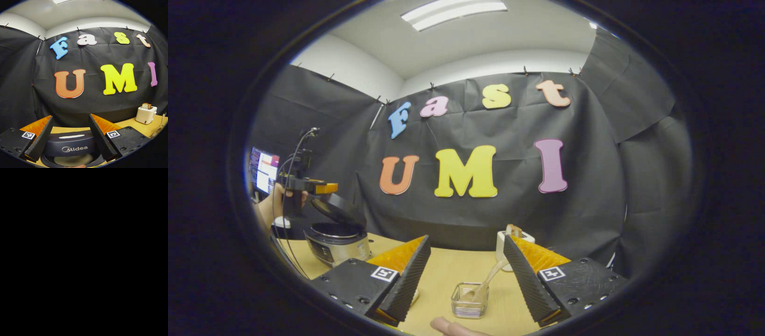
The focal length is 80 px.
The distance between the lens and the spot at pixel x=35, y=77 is 70 cm.
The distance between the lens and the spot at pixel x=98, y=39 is 70 cm.
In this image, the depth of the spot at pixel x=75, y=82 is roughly 68 cm.
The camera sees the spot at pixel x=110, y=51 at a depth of 65 cm.
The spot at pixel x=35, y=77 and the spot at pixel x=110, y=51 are 87 cm apart.
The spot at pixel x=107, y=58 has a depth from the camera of 65 cm.
